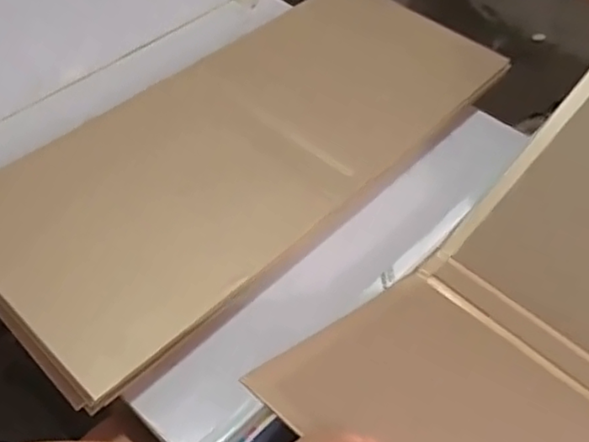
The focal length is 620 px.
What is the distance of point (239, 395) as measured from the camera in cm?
71.2

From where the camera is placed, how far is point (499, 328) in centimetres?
88.6

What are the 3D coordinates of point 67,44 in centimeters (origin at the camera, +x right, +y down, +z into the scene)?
(-49.0, -38.5, 128.0)

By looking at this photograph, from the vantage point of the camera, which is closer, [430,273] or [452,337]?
[452,337]

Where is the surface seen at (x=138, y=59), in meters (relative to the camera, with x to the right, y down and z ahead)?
(-0.288, -0.299, 1.112)

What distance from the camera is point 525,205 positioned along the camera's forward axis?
39.17 inches

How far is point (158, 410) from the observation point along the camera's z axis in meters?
0.704

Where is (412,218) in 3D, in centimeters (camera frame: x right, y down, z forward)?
(17.8, -0.4, 101.5)

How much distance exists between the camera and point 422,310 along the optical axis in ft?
2.709

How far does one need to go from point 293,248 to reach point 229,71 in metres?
0.381

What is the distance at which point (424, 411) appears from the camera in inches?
26.05

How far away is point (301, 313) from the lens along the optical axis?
851mm

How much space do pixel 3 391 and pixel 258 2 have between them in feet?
3.405

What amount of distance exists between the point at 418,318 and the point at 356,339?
0.469 feet

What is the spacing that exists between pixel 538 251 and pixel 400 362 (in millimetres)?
381

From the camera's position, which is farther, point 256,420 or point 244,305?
point 244,305

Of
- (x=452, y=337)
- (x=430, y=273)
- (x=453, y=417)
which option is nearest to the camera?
(x=453, y=417)

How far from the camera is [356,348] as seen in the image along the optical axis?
67.5cm

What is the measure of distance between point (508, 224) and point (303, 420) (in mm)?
568

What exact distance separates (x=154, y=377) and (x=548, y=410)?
1.487 feet

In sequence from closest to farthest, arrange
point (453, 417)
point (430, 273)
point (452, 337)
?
point (453, 417), point (452, 337), point (430, 273)

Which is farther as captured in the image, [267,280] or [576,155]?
[576,155]

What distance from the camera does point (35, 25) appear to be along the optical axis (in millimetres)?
1267
